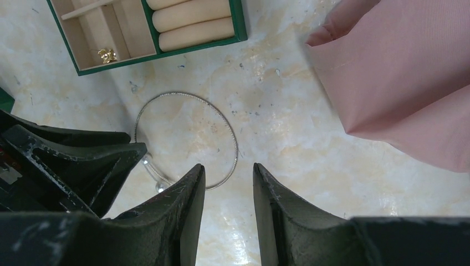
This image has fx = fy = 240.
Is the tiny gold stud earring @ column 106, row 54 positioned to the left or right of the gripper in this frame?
Left
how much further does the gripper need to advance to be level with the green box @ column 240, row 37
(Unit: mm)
82 mm
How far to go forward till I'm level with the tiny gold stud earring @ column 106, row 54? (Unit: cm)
11.7 cm
